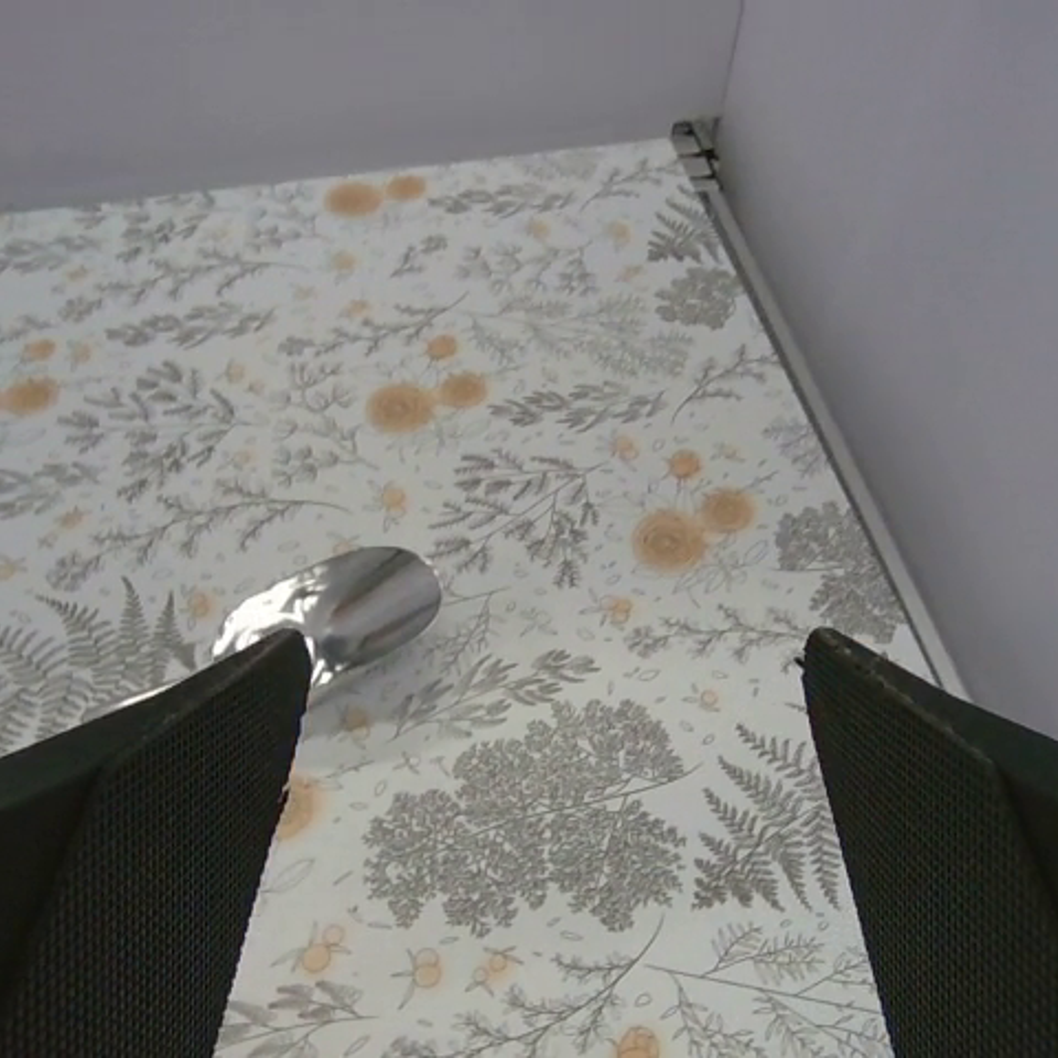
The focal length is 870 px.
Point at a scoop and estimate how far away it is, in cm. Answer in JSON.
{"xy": [355, 605], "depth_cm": 39.1}
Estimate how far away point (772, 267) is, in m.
0.632
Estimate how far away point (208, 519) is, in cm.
47.7
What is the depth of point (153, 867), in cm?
9.4
